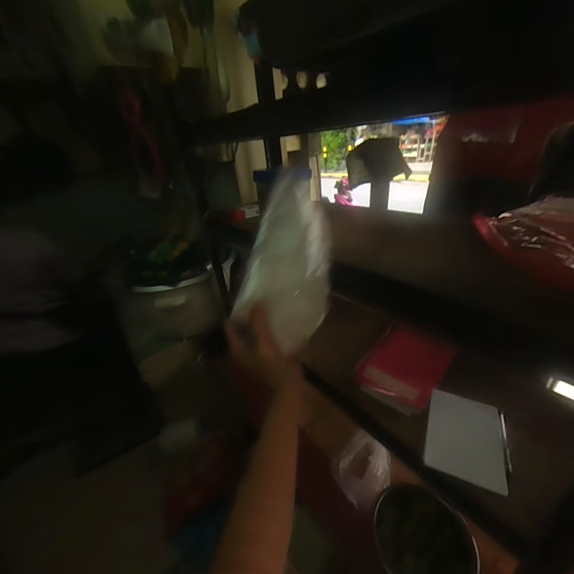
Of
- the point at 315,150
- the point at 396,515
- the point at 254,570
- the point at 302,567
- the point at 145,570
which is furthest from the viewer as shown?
the point at 315,150

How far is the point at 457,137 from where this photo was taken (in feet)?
4.316

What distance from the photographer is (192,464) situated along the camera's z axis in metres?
1.019

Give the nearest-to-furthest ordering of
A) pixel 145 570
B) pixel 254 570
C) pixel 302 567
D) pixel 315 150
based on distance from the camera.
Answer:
pixel 254 570, pixel 302 567, pixel 145 570, pixel 315 150

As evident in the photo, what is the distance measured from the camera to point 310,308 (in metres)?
0.346

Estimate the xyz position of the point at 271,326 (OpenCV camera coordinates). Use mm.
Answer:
(-18, 47, 327)

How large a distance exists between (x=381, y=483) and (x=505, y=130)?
137.9 centimetres

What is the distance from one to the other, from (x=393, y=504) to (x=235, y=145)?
3.147ft

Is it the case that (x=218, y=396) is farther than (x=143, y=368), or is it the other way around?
(x=218, y=396)

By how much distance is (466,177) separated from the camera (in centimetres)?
139.1

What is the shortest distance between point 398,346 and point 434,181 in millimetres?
1225

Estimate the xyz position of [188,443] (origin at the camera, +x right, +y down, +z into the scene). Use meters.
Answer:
(-0.359, 0.573, 1.022)

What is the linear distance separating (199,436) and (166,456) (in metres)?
0.140

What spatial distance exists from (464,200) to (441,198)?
0.106 m

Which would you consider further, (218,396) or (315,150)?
(315,150)

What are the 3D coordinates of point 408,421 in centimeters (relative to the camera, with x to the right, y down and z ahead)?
(21.7, 23.9, 49.6)

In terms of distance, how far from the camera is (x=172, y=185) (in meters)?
1.228

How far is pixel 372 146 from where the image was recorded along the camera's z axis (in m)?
1.314

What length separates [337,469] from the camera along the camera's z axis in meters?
0.558

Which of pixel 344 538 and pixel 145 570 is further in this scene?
pixel 145 570

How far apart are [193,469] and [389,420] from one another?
2.784 feet

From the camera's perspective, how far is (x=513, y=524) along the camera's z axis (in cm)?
34.7

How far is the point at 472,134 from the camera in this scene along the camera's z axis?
49.83 inches
